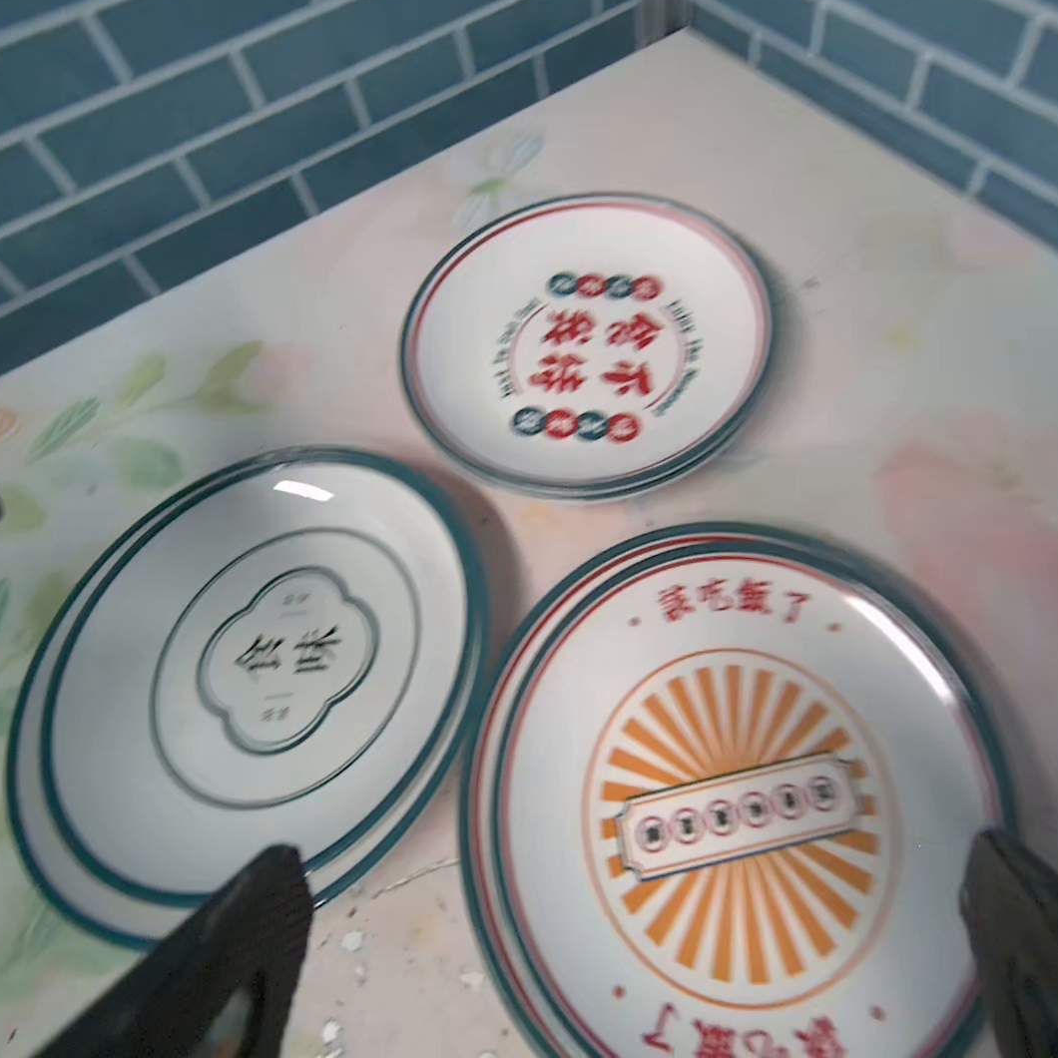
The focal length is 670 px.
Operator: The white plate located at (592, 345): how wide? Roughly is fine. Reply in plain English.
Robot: I'd say 0.20 meters.
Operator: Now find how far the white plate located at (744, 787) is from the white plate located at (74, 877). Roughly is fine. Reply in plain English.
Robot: Roughly 0.25 meters.
